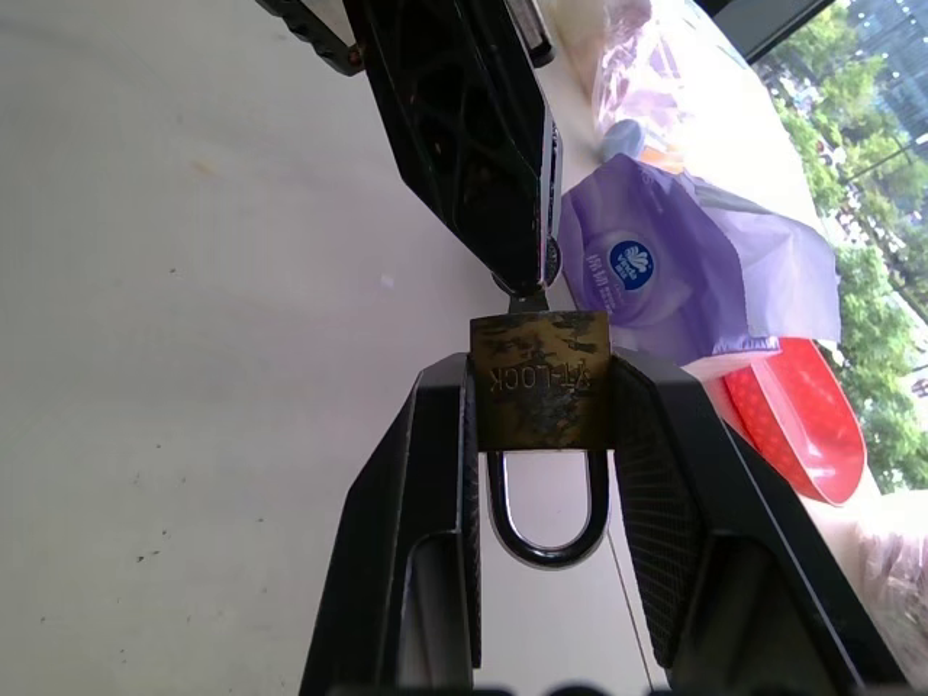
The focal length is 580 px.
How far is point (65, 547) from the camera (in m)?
0.13
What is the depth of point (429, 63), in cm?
9.6
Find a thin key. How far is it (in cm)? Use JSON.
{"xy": [528, 295], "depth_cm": 11.6}
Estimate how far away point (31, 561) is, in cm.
12.7
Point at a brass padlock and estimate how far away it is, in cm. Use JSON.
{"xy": [541, 380], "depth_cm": 9.3}
